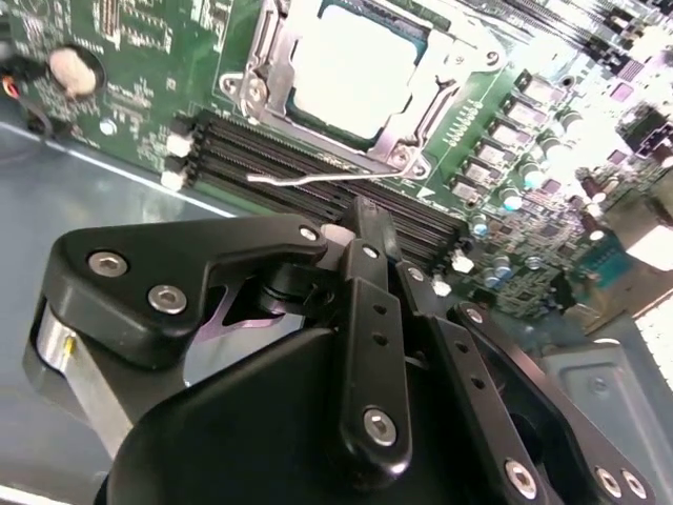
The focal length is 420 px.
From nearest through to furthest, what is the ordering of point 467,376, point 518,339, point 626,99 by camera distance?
point 467,376, point 626,99, point 518,339

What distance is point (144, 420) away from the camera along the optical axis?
0.192 feet

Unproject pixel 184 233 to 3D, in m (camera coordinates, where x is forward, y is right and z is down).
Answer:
(0.091, -0.033, -0.004)

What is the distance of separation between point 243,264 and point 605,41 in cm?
15.2

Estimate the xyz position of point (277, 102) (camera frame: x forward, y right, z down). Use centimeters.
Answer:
(18.0, -2.5, -6.3)

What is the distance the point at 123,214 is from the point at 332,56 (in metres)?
0.12

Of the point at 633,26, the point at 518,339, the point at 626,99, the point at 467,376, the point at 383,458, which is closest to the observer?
the point at 383,458

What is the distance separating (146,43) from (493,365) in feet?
0.60

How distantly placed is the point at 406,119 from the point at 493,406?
0.425 feet

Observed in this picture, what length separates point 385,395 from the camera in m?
0.07

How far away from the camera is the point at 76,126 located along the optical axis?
0.21 meters

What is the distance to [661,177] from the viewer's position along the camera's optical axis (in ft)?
0.61

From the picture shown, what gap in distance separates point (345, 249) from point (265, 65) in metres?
0.10

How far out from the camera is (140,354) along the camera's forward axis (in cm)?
7.0

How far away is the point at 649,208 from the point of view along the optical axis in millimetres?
181

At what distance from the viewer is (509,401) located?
0.343 feet

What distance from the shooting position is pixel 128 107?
0.650ft

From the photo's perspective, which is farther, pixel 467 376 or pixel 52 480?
pixel 52 480

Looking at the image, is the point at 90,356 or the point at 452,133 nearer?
the point at 90,356

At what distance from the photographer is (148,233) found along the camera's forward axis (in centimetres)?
8.6

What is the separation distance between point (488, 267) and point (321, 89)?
13.4 centimetres

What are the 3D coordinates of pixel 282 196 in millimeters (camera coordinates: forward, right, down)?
(217, -27, -28)

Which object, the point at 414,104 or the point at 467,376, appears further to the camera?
the point at 414,104
